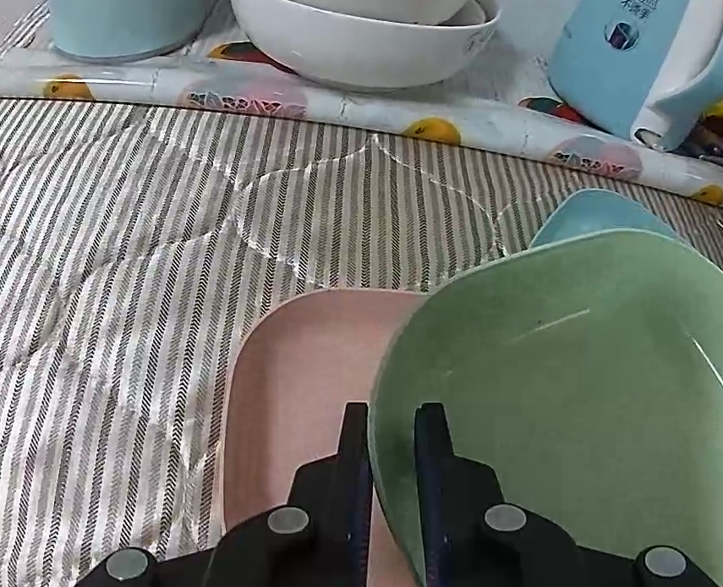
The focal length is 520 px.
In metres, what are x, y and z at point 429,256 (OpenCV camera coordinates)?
(0.037, -0.020, 0.280)

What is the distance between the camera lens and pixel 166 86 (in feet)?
0.966

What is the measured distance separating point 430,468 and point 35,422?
0.184m

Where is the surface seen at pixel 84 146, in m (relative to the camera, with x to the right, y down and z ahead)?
(-0.172, -0.089, 0.279)

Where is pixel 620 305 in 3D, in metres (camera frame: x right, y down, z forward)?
(0.087, 0.004, 0.161)

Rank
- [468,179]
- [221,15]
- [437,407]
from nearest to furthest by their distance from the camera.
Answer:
[437,407]
[468,179]
[221,15]

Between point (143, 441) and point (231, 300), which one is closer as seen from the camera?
point (143, 441)

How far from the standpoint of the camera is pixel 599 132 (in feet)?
1.157

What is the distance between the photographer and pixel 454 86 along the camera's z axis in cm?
38.2

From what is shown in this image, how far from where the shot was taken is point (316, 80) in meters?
0.316

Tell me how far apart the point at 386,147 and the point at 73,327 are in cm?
21.5

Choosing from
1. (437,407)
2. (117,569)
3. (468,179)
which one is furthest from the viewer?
(468,179)

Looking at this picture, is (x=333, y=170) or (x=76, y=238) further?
(x=333, y=170)

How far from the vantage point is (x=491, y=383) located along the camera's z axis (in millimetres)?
146

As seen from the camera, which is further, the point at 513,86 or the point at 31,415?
the point at 513,86

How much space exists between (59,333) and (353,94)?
226mm

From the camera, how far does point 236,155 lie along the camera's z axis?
29.6 centimetres

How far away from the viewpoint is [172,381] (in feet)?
0.704

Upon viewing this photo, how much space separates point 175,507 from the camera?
186 millimetres

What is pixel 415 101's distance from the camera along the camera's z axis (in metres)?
0.327

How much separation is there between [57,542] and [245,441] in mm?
93

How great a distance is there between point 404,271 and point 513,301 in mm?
125

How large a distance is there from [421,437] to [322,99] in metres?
0.259
